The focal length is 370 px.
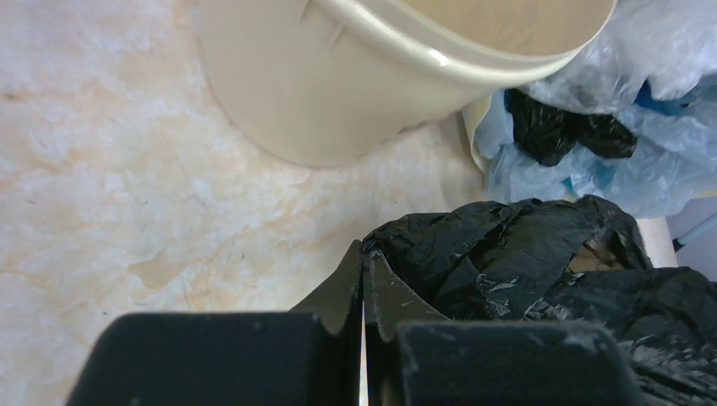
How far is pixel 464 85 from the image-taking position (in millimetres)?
170

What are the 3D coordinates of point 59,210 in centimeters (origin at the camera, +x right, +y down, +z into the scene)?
(-23.4, 0.6, 27.7)

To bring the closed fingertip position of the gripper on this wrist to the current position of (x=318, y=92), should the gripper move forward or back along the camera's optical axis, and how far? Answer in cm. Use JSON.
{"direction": "forward", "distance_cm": 6.0}

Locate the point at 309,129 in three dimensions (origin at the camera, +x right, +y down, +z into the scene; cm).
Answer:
(-4.0, -5.3, 26.6)

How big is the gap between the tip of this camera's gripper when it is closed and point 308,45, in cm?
10.1

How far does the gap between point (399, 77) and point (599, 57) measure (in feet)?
0.84

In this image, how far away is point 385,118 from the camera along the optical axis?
0.22m

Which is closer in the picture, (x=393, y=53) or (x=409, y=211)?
(x=393, y=53)

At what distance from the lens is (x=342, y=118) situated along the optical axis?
0.23 metres

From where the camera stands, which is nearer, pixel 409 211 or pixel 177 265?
pixel 177 265

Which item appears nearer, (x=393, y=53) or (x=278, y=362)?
(x=278, y=362)

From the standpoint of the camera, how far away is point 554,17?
0.24m

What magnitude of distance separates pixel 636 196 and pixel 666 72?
0.507 ft

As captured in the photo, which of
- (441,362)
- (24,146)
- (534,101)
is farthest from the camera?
(534,101)

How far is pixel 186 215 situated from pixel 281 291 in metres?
0.11

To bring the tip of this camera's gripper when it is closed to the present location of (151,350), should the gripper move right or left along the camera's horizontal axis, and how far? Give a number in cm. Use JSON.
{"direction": "left", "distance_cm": 1.9}

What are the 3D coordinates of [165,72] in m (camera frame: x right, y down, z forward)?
(-0.180, -0.118, 0.327)

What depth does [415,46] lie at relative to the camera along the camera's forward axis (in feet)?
0.48

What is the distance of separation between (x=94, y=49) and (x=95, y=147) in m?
0.09

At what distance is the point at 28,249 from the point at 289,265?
195mm

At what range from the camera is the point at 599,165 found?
1.393 feet

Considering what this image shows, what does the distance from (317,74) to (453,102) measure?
0.07 metres

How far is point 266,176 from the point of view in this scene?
350mm

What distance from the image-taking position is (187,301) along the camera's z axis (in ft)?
0.99

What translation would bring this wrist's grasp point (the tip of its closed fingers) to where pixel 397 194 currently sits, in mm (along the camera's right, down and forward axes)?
(37, -29, 260)

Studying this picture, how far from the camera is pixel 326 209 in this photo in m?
0.37

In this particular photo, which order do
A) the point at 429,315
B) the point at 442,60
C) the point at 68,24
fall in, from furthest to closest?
the point at 68,24 → the point at 442,60 → the point at 429,315
